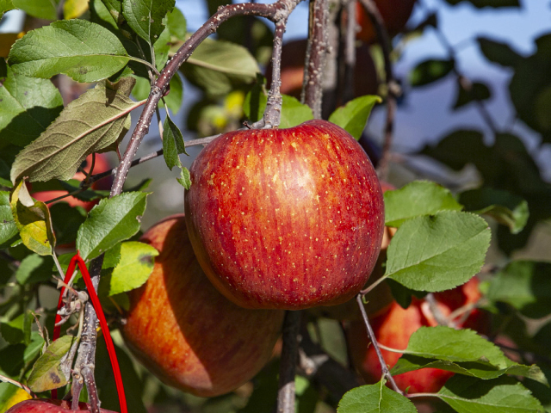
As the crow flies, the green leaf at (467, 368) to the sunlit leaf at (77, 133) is 7.5 in.
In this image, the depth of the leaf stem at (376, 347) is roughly 13.0 in.
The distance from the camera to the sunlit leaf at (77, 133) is 11.7 in.
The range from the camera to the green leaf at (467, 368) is 13.2 in.
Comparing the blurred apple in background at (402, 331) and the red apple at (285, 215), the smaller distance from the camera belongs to the red apple.
